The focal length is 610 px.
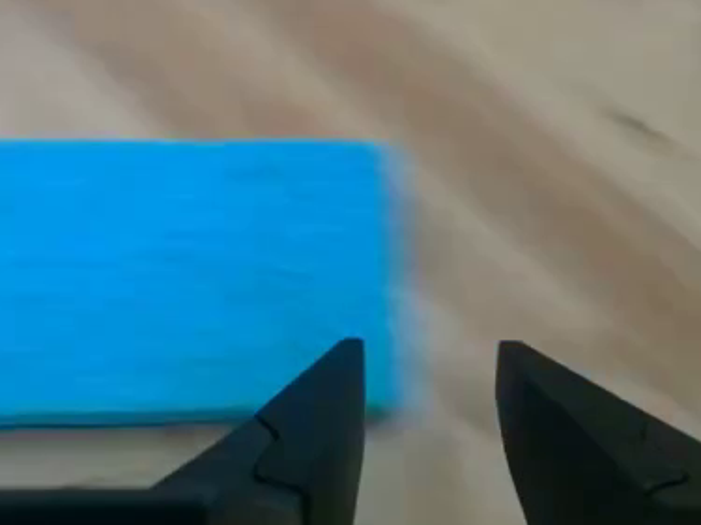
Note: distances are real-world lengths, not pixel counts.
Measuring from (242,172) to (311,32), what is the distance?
0.181 ft

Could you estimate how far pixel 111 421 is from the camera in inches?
4.80

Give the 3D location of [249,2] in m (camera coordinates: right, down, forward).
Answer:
(-0.030, -0.076, 0.179)

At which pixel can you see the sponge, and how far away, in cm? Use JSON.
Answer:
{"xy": [139, 281], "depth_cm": 13.5}

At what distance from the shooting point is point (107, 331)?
0.128 m

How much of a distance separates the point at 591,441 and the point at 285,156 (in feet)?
0.349

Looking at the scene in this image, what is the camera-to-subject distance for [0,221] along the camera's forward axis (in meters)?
0.139

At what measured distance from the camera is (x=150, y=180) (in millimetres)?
146

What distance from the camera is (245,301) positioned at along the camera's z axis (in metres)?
0.132

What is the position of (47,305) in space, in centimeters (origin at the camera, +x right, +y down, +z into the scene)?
(-6.5, 0.9, 13.1)

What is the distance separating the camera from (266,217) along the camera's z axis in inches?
5.68

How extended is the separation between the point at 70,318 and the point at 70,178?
1.41 inches

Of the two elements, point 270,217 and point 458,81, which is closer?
point 270,217

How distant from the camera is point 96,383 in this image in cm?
12.4

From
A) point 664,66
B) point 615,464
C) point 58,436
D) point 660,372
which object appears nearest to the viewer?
point 615,464

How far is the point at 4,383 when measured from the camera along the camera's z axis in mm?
124

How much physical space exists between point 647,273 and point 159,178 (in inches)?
5.19

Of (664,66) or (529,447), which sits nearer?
(529,447)
